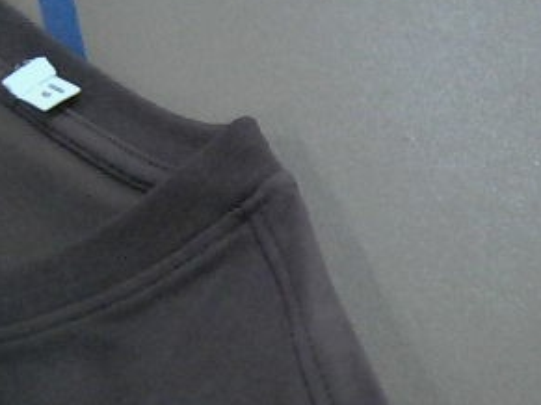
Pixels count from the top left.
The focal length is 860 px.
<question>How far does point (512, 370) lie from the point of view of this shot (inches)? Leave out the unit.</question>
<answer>7.4</answer>
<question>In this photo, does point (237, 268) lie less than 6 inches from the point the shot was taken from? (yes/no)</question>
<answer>No.</answer>
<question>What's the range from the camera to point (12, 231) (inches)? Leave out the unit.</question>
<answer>9.0</answer>
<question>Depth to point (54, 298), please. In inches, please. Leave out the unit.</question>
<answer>8.5</answer>
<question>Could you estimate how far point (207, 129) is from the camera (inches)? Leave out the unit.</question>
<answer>9.1</answer>
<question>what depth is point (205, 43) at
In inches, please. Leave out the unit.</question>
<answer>9.7</answer>
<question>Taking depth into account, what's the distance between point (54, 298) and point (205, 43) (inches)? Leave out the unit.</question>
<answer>3.3</answer>
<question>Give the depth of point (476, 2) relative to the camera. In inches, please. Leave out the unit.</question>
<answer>9.4</answer>
